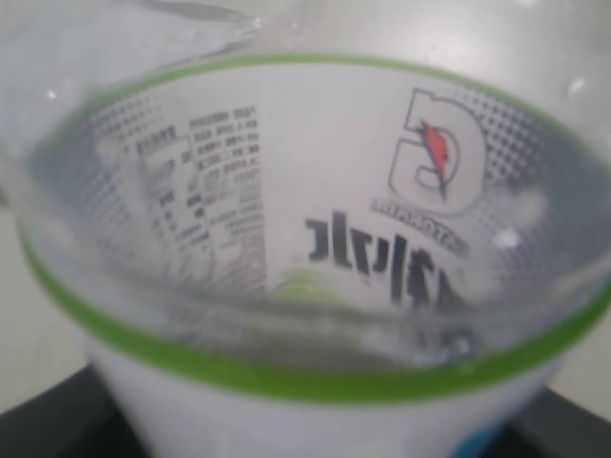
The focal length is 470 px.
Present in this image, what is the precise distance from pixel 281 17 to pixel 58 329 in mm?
301

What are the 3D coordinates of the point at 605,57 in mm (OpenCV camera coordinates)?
(239, -119, 375)

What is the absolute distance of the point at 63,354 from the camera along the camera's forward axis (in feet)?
0.627

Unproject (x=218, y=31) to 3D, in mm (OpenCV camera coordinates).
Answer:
(-69, -143, 383)

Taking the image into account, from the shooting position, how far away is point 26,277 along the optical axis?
8.64 inches

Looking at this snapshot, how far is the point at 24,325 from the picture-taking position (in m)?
0.200

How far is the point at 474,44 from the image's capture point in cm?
38.8

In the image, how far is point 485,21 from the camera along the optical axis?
41.4cm

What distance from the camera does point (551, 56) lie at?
1.224 ft

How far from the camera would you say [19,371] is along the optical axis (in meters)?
0.185

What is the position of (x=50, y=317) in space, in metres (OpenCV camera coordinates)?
(-0.109, 0.047, 0.204)

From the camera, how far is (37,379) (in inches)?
7.22

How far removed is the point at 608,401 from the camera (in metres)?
0.178
